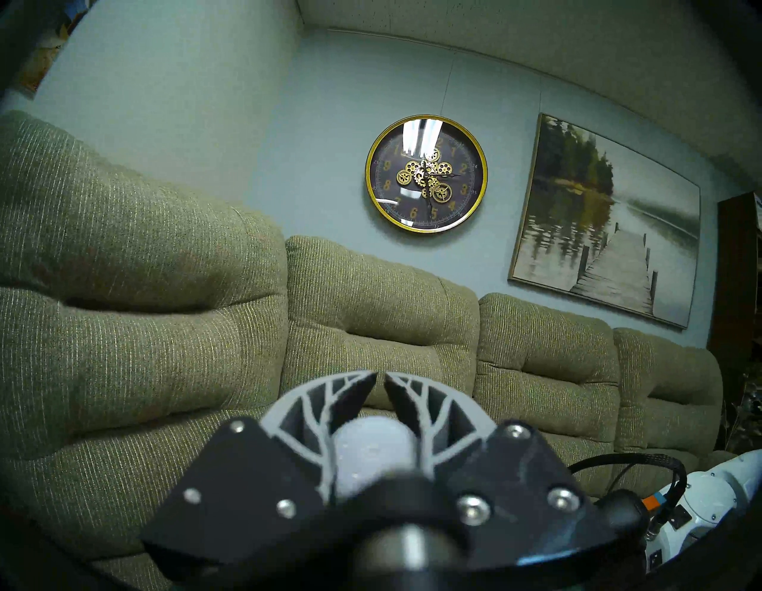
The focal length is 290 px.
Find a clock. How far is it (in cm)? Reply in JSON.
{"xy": [424, 167], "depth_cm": 140.8}
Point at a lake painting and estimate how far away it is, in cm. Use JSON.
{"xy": [609, 224], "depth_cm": 137.9}
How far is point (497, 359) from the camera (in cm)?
101.0
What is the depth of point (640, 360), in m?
0.98
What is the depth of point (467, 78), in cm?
142.2
